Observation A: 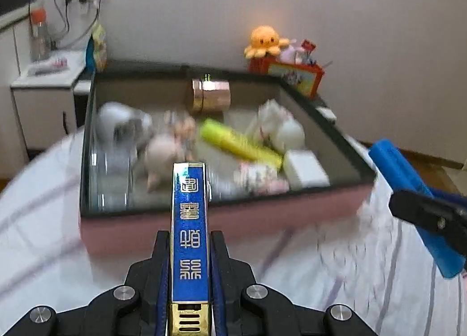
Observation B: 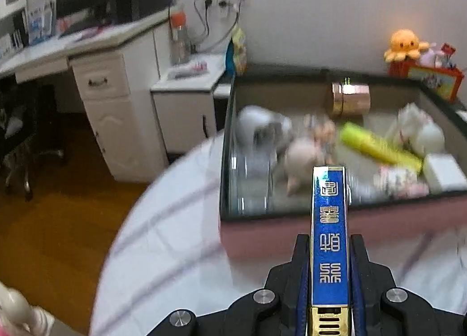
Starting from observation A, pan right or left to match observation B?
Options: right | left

left

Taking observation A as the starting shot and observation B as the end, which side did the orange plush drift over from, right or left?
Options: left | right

left

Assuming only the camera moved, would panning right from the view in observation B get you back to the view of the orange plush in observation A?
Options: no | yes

yes

